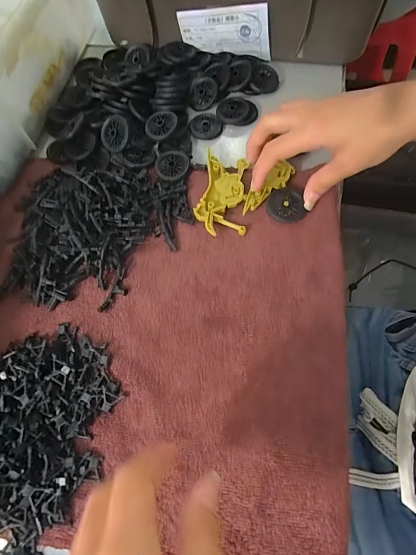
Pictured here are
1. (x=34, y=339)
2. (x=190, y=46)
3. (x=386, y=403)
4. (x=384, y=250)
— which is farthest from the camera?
(x=384, y=250)

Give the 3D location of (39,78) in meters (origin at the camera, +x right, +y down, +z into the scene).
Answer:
(-0.190, -0.223, 0.384)

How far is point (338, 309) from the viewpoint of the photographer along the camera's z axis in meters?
0.278

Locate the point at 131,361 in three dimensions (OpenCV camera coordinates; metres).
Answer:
(-0.065, 0.074, 0.279)

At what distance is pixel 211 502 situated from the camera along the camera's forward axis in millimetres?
153

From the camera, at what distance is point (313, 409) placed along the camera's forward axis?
24.9cm

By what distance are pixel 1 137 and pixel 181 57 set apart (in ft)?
0.743

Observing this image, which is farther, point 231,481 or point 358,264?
point 358,264

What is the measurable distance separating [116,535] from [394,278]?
992mm

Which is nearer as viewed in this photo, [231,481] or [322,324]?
[231,481]

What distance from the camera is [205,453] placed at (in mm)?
246

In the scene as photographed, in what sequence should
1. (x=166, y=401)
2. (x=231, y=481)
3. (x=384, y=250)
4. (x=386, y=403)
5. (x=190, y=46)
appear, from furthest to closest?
(x=384, y=250), (x=190, y=46), (x=386, y=403), (x=166, y=401), (x=231, y=481)

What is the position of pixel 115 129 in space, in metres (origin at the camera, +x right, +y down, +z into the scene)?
(-0.099, -0.158, 0.361)

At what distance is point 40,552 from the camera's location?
0.233 metres

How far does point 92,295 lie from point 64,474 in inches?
5.80

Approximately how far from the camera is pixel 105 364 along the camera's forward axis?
275mm

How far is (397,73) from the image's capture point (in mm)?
1205

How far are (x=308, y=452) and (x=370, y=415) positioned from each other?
15.5cm

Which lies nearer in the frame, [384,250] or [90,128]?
[90,128]

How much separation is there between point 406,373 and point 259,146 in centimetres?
30.2

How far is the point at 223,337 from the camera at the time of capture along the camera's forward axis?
0.922 ft

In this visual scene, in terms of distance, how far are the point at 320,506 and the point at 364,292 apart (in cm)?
85.6

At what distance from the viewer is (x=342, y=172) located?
28.4 cm
